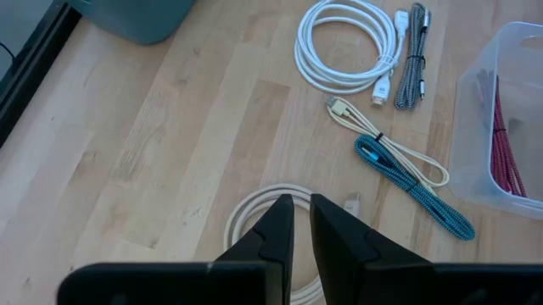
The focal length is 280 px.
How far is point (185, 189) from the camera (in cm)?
34.0
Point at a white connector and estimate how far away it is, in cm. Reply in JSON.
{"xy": [382, 87], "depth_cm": 35.7}
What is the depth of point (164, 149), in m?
0.36
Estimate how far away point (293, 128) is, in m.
0.36
